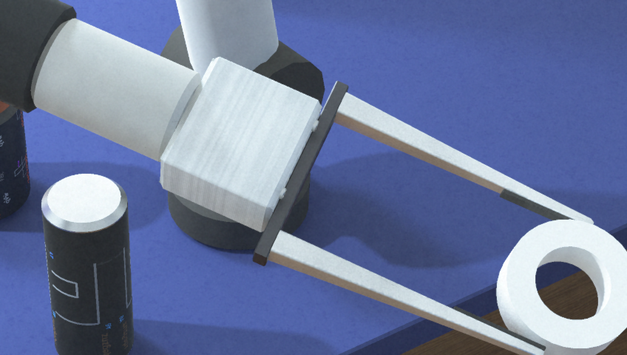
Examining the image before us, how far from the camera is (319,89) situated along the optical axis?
106.7 centimetres

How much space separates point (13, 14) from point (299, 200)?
0.495 metres

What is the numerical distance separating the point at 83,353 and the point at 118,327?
0.098ft

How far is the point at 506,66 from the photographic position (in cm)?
129.3

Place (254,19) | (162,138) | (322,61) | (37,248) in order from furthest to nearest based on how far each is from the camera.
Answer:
(322,61)
(37,248)
(254,19)
(162,138)

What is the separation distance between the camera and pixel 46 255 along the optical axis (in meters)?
0.969

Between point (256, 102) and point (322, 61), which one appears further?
point (322, 61)

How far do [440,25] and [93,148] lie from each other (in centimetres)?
33.3

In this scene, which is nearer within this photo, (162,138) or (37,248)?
(162,138)

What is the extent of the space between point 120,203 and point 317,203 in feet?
0.787

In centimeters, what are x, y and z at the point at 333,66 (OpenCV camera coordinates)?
(1.6, -9.2, 128.1)

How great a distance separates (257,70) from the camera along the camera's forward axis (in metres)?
1.024

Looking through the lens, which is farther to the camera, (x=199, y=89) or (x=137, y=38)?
(x=137, y=38)

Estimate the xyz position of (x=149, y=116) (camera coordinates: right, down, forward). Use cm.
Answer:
(-6.8, -2.5, 63.3)

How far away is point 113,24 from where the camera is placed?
1.312 metres

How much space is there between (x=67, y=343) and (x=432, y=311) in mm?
435

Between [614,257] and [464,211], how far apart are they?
515mm

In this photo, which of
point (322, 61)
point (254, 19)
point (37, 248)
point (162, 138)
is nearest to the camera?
point (162, 138)

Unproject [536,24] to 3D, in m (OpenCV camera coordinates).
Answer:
(0.195, -0.134, 1.341)

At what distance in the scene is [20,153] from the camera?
1.101 metres

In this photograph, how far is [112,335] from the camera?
100.1cm

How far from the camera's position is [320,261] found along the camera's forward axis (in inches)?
24.75

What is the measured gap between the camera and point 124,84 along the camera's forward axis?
2.080 feet
